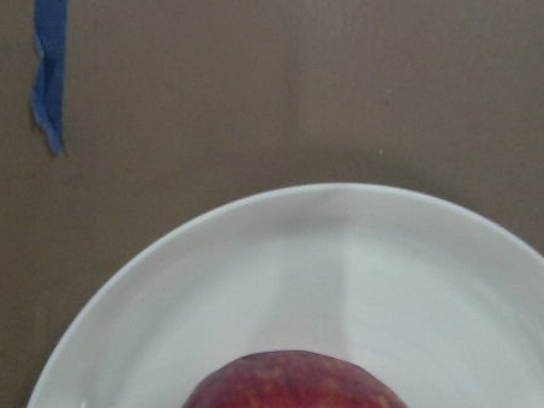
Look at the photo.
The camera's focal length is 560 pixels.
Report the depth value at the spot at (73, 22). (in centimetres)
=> 16.7 centimetres
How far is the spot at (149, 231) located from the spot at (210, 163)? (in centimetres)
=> 2.8 centimetres
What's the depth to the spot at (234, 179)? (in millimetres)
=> 174 millimetres
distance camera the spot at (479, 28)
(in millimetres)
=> 180 millimetres
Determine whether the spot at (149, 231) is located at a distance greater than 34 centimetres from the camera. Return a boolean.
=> False
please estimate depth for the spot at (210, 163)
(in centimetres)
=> 17.3 centimetres
